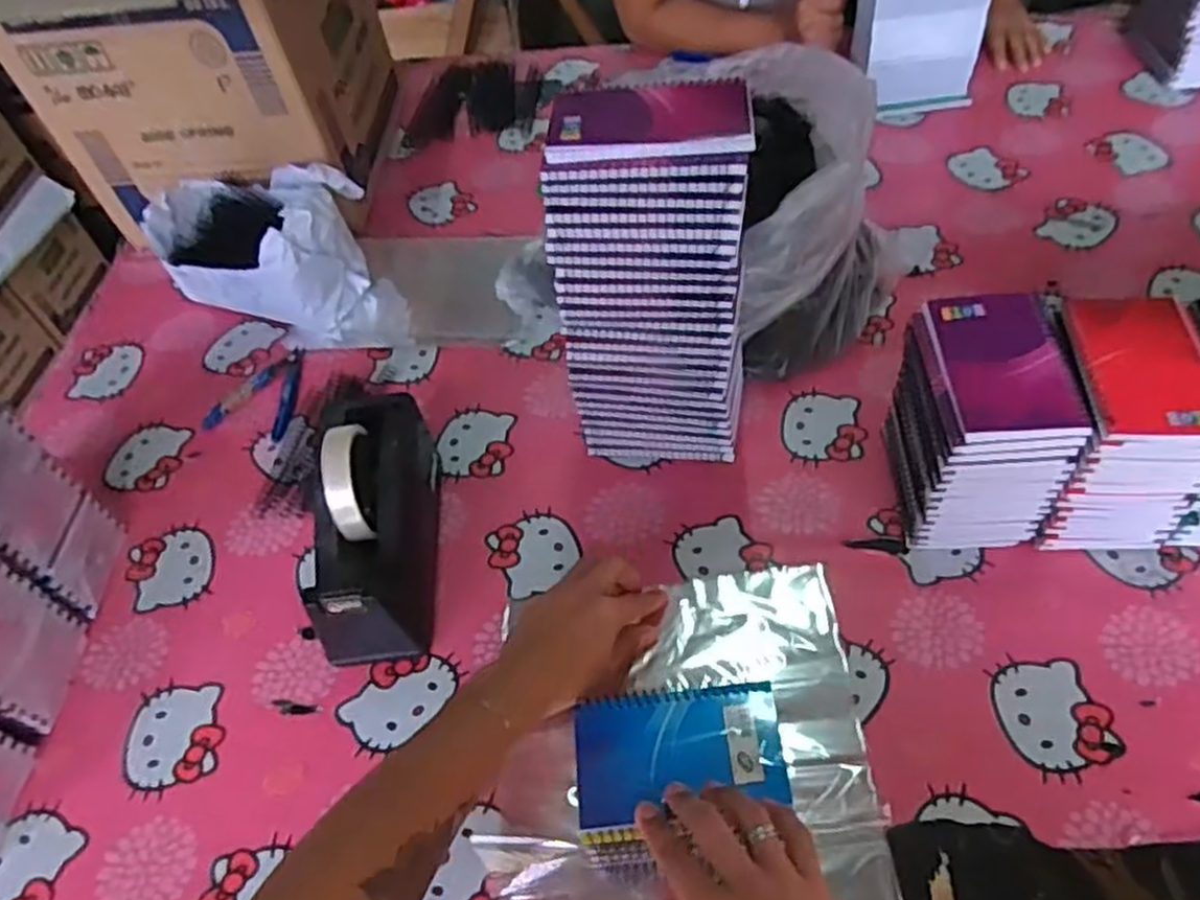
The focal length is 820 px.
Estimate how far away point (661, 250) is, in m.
0.597
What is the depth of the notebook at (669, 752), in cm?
52.2
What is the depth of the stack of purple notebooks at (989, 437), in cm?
61.9
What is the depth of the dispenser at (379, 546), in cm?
63.9
